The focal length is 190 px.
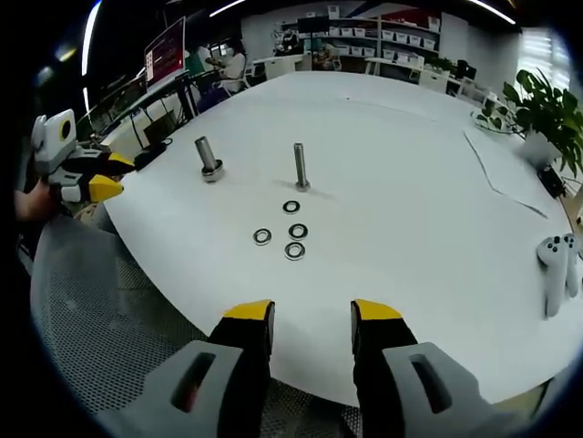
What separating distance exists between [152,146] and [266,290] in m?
0.514

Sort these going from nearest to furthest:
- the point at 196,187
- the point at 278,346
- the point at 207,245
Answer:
the point at 278,346 → the point at 207,245 → the point at 196,187

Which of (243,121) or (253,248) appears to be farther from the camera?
(243,121)

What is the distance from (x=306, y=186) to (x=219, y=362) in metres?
0.206

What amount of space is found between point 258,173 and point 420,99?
26.50 inches

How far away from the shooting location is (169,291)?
6.21 inches

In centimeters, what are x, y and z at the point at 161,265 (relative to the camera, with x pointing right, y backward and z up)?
(-17.1, -17.9, -5.7)

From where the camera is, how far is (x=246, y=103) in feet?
1.727

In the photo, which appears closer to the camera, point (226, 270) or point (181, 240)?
point (226, 270)

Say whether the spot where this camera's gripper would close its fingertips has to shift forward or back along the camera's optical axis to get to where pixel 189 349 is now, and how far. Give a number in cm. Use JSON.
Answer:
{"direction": "back", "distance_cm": 7.6}

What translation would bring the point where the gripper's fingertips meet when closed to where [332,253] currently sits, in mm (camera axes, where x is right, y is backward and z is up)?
(15, -48, 22)

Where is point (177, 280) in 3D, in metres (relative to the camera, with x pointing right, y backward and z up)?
(-0.137, -0.166, -0.068)

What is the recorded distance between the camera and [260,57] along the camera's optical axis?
3.279 metres

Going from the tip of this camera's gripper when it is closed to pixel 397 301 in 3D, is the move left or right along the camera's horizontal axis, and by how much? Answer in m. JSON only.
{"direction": "right", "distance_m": 0.068}

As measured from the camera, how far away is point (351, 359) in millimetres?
114

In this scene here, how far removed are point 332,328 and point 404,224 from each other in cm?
12.8

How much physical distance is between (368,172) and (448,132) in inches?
12.32

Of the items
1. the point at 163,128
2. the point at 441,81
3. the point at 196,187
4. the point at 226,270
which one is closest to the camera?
the point at 226,270

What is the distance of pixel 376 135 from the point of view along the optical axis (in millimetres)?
314

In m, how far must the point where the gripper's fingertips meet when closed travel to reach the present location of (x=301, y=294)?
0.031

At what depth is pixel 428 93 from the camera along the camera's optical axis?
61.0 centimetres

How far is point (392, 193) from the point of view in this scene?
0.218m

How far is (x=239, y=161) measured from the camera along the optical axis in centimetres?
29.3

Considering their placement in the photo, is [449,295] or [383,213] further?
[383,213]

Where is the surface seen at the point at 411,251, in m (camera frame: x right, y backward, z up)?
(0.106, -0.167, -0.033)

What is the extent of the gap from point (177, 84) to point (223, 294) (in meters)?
0.728

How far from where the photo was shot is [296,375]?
0.359 feet
